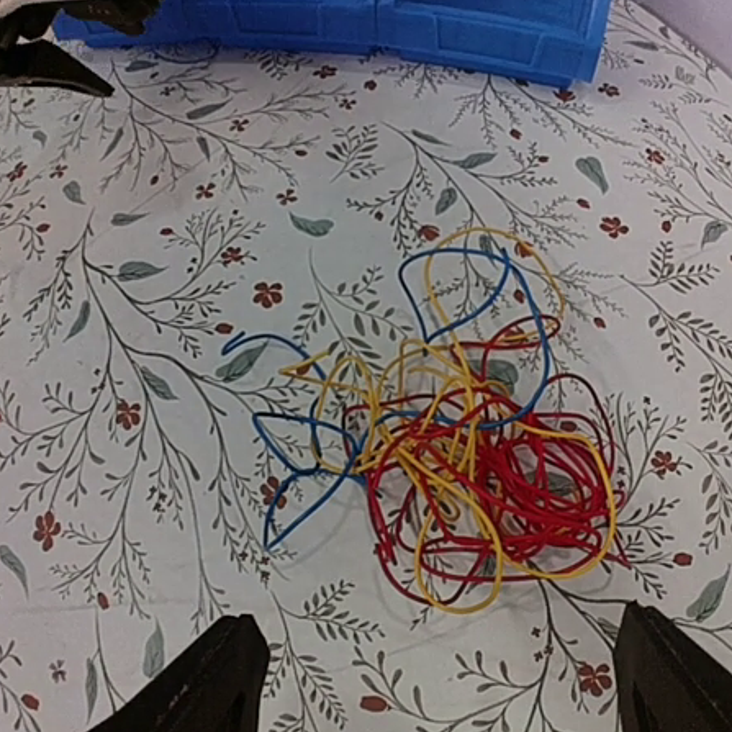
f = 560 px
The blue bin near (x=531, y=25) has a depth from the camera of thirty-two centimetres.
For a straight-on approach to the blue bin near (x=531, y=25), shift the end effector seven centimetres to the right and fifteen centimetres up.
